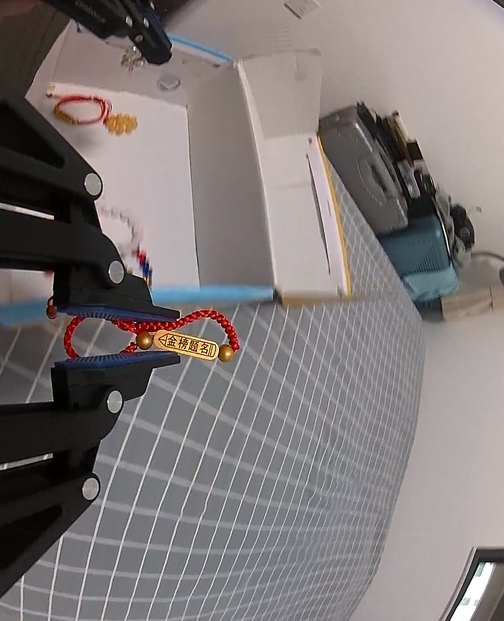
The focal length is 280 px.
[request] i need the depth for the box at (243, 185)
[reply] 282 mm
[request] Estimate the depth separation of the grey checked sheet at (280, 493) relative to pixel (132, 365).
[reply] 345 mm
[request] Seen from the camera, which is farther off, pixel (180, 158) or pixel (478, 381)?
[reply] Pixel (478, 381)
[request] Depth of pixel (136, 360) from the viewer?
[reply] 87 mm
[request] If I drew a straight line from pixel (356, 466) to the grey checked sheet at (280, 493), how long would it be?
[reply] 348 mm
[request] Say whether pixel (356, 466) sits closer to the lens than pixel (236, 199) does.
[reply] No
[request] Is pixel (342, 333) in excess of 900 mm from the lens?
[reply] No
